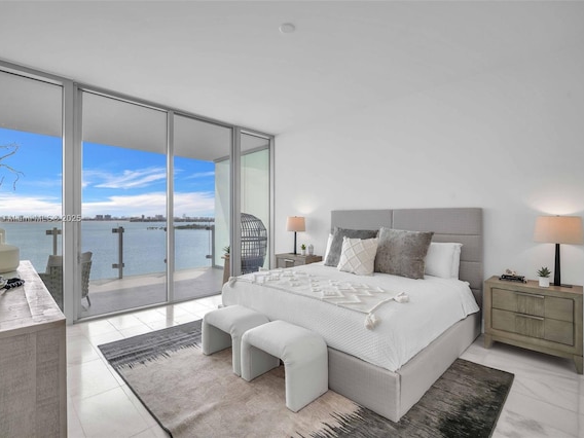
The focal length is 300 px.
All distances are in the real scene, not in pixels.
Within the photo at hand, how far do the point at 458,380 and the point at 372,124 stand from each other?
318cm

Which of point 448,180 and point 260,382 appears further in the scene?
point 448,180

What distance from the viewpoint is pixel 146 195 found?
411cm

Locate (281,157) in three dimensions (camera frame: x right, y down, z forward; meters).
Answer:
(-0.21, -1.13, 5.59)

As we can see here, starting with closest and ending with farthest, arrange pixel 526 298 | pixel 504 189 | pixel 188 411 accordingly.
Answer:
pixel 188 411, pixel 526 298, pixel 504 189

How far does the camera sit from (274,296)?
2.66 meters

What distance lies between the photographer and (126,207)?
3.99 m

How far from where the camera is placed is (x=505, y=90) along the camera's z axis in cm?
326

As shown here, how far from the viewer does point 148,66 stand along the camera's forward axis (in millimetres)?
3058

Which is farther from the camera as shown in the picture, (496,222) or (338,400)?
(496,222)

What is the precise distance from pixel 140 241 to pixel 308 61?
316cm

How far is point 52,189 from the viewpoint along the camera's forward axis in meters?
3.37

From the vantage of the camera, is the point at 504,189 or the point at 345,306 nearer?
the point at 345,306

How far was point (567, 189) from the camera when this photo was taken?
2.95 metres

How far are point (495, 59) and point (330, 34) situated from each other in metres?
1.73

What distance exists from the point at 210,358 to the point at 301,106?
336 centimetres

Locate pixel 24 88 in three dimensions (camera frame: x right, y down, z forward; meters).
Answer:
(-2.96, -1.44, 3.22)

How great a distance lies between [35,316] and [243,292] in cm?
208

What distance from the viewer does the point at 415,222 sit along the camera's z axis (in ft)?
12.4

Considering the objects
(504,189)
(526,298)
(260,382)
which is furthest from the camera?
(504,189)

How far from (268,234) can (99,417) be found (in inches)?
159

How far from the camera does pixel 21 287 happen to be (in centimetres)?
133

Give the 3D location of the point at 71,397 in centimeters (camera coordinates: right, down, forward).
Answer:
(-155, 125, 206)
